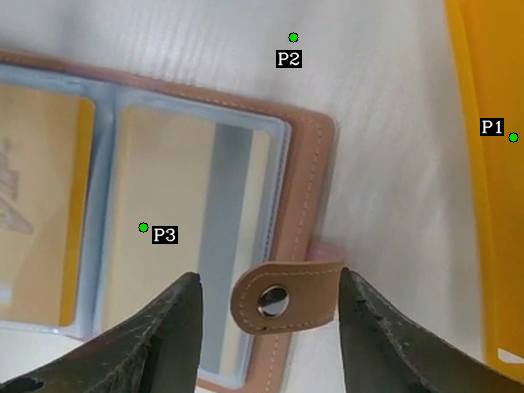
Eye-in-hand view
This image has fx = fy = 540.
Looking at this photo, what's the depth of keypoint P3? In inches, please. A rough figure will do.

7

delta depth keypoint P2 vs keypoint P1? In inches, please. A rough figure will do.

2

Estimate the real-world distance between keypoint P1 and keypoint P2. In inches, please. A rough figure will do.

3

